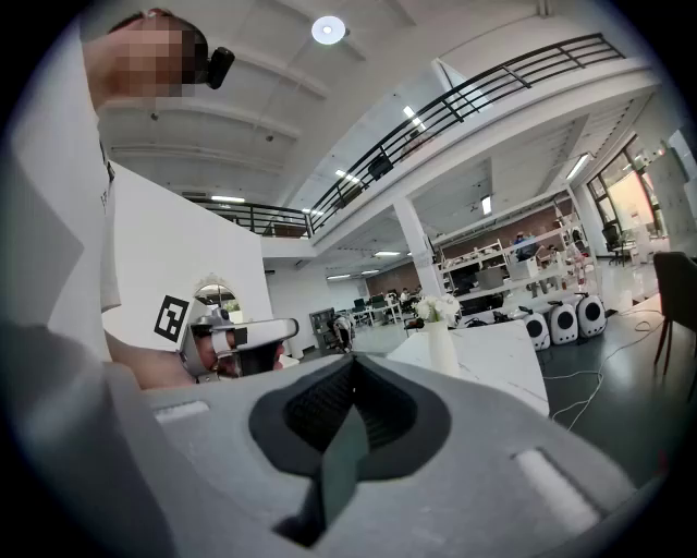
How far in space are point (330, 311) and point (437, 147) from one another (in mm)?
4923

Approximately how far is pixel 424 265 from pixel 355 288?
4.210 meters

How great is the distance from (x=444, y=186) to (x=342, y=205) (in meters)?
2.146

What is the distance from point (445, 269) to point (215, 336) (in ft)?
7.983

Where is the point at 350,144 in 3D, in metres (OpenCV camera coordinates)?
(-0.037, -4.580, 4.875)

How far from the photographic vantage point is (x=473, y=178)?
94.11 inches

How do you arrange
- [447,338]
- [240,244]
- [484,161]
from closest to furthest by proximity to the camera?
1. [447,338]
2. [240,244]
3. [484,161]

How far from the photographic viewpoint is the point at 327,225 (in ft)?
11.372

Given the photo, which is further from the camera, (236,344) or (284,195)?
(284,195)

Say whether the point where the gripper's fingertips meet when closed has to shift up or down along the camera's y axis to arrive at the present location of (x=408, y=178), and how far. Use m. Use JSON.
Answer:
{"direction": "up", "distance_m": 1.503}

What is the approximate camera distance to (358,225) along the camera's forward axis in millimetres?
2946

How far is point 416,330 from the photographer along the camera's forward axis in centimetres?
426.9

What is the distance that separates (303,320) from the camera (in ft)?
14.957

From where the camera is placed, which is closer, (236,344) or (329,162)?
(236,344)

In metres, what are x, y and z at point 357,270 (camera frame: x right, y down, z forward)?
(0.236, -0.174, 5.898)

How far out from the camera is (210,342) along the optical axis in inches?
6.26

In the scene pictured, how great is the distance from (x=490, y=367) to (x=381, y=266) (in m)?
6.031

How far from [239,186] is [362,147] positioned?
4795 millimetres

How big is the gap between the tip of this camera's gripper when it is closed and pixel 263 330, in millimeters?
124

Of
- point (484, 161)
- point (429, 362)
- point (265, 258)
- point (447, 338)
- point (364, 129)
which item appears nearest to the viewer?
point (447, 338)

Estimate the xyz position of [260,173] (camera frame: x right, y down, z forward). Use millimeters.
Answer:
(-3232, -3646, 4932)

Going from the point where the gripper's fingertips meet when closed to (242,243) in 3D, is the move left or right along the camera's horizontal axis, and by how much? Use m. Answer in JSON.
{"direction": "left", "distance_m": 1.140}

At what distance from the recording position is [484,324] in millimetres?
1606

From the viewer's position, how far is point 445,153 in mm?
1738

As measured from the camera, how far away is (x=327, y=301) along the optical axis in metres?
5.321

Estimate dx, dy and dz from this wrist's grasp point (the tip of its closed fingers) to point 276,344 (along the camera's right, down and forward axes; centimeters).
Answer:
(-9.7, 4.3, 10.2)
